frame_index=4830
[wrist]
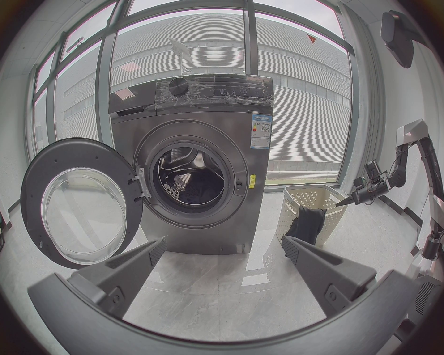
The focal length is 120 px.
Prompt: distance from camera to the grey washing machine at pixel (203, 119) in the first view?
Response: 355 millimeters.

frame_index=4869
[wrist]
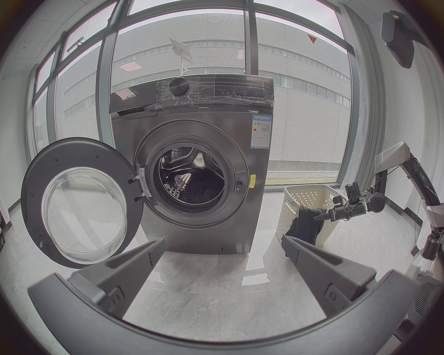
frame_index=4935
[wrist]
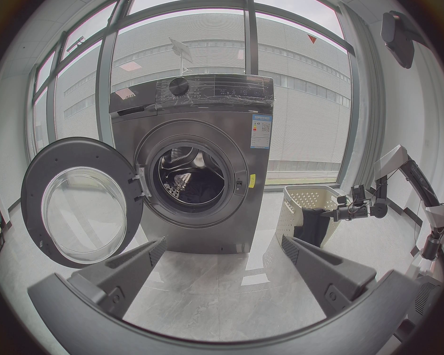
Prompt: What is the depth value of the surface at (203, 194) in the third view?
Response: 619 millimeters.

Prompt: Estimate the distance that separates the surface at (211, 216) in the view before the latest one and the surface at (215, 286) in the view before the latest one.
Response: 362 millimeters.

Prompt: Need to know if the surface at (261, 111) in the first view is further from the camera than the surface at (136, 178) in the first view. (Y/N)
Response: N.

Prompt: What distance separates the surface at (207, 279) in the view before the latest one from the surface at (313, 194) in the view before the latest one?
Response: 832 millimeters.

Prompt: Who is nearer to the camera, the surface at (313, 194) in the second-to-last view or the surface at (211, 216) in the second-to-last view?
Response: The surface at (211, 216) in the second-to-last view.

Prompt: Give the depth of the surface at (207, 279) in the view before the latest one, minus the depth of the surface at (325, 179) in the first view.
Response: -873 millimeters.

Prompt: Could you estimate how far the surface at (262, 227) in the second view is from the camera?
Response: 839 millimeters.

